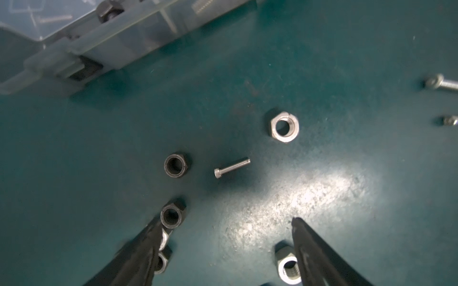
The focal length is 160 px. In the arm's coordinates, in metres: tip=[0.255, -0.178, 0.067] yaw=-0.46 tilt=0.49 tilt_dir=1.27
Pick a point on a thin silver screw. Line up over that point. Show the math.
Thin silver screw: pixel (218, 172)
Spot straight below the gripper: (230, 196)
Error right in the picture ≈ -0.010 m
Error up in the picture ≈ 0.023 m
Picture right, in the arm's axes = (cos(yaw), sin(yaw)) = (cos(-0.46), sin(-0.46)) = (0.896, -0.444)
Picture up, in the arm's axes = (-sin(yaw), cos(yaw)) = (0.444, 0.896)
Move = error right × picture right + error up × picture up = -0.010 × (0.896, -0.444) + 0.023 × (0.444, 0.896) = (0.001, 0.025) m
Goal = tip + move = (0.255, -0.178) + (0.001, 0.025) = (0.256, -0.153) m
Distance to move = √(0.001² + 0.025²) = 0.025 m
Lined up already (within 0.02 m)? 0.025 ≥ 0.02, so no
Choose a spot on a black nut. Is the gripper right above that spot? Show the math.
Black nut: pixel (174, 211)
Spot straight below the gripper: (230, 196)
Error right in the picture ≈ -0.053 m
Error up in the picture ≈ -0.012 m
Picture right, in the arm's axes = (cos(yaw), sin(yaw)) = (cos(-0.46), sin(-0.46)) = (0.896, -0.444)
Picture up, in the arm's axes = (-sin(yaw), cos(yaw)) = (0.444, 0.896)
Move = error right × picture right + error up × picture up = -0.053 × (0.896, -0.444) + (-0.012) × (0.444, 0.896) = (-0.053, 0.013) m
Goal = tip + move = (0.255, -0.178) + (-0.053, 0.013) = (0.202, -0.165) m
Distance to move = √((-0.053)² + 0.013²) = 0.055 m
Lined up (within 0.02 m)? 0.055 ≥ 0.02, so no
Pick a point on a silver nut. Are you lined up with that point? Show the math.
Silver nut: pixel (287, 117)
Spot straight below the gripper: (230, 196)
Error right in the picture ≈ 0.050 m
Error up in the picture ≈ 0.070 m
Picture right, in the arm's axes = (cos(yaw), sin(yaw)) = (cos(-0.46), sin(-0.46)) = (0.896, -0.444)
Picture up, in the arm's axes = (-sin(yaw), cos(yaw)) = (0.444, 0.896)
Move = error right × picture right + error up × picture up = 0.050 × (0.896, -0.444) + 0.070 × (0.444, 0.896) = (0.076, 0.041) m
Goal = tip + move = (0.255, -0.178) + (0.076, 0.041) = (0.331, -0.137) m
Distance to move = √(0.076² + 0.041²) = 0.086 m
Lined up (within 0.02 m)? 0.086 ≥ 0.02, so no
